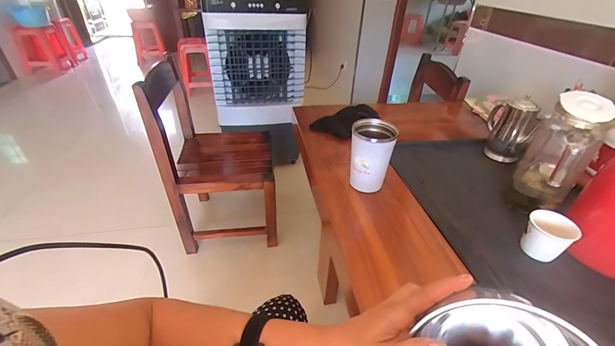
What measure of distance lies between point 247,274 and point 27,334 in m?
1.120

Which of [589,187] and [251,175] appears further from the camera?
[251,175]

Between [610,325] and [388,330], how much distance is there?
1.140 feet

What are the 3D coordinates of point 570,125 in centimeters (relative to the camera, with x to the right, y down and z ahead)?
(42.5, -7.6, 47.1)

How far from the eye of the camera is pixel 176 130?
1.409m

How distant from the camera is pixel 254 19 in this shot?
1.285 metres

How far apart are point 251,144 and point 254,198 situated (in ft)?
0.915

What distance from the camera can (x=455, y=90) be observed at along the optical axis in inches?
39.06

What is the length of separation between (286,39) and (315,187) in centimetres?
106.4

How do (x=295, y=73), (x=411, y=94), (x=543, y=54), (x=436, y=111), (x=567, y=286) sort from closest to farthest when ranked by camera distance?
(x=567, y=286)
(x=543, y=54)
(x=436, y=111)
(x=411, y=94)
(x=295, y=73)

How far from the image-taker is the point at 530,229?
465 mm

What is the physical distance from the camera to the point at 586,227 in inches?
18.05

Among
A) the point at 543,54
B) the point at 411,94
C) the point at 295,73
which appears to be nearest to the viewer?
the point at 543,54

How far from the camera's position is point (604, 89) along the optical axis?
68.9 centimetres

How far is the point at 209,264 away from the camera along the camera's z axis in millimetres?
1228

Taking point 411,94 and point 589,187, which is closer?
point 589,187

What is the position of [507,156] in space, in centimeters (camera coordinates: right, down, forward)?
(48.2, -4.0, 70.2)

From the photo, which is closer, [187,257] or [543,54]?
[543,54]

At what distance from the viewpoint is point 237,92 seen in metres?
1.505

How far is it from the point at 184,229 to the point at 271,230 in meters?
0.340

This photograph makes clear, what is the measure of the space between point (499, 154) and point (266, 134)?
955 millimetres

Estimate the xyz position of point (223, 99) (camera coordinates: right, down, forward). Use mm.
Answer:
(-426, -369, 1472)

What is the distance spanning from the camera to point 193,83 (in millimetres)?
2625
